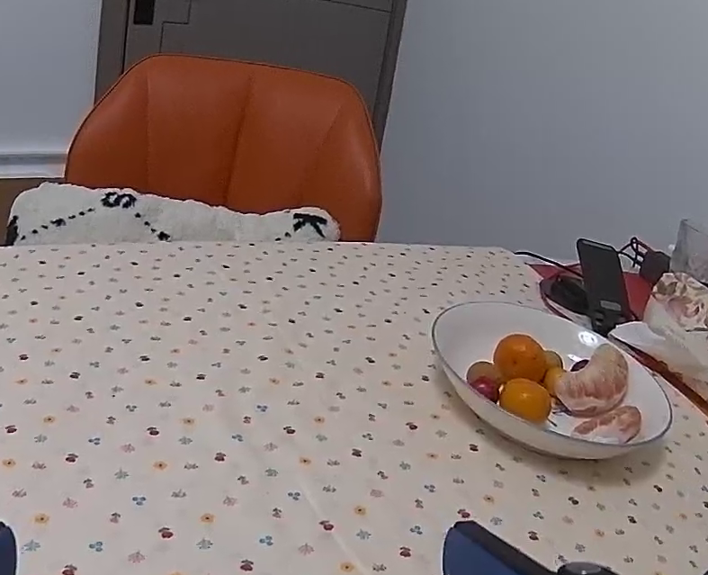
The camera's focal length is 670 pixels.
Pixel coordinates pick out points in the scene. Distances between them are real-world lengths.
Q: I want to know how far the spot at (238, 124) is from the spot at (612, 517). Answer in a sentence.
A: distance from the spot at (238, 124) to the spot at (612, 517) is roughly 32.1 inches
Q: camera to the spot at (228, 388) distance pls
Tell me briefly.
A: The depth at the spot at (228, 388) is 18.0 inches.
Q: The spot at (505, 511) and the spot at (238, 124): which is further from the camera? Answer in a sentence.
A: Of the pair the spot at (505, 511) and the spot at (238, 124), the one farther out is the spot at (238, 124).
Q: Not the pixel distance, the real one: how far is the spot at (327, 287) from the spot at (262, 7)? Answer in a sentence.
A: The Euclidean distance from the spot at (327, 287) to the spot at (262, 7) measures 55.1 inches.
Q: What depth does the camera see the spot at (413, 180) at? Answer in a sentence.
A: The spot at (413, 180) has a depth from the camera of 77.2 inches.
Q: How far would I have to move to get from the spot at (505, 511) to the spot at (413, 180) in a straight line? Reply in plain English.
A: Straight-line distance, the spot at (505, 511) to the spot at (413, 180): 64.1 inches.
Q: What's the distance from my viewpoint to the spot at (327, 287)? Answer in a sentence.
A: The z-distance from the camera to the spot at (327, 287) is 25.5 inches.
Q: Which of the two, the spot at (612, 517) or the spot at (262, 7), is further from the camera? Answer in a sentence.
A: Measured from the camera, the farther of the spot at (612, 517) and the spot at (262, 7) is the spot at (262, 7).
